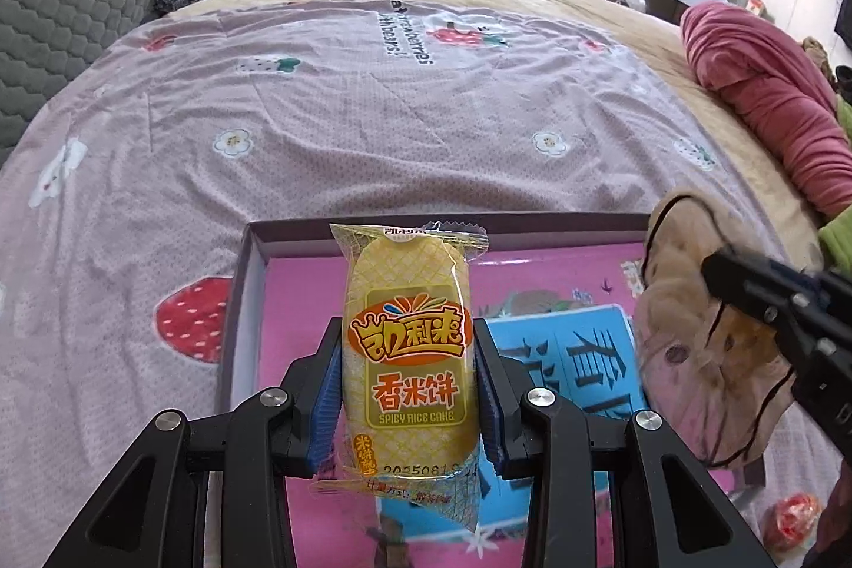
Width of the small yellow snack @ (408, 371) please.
That'd be about 3.8 centimeters.

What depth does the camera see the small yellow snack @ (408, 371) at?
I'd say 9.6 centimeters.

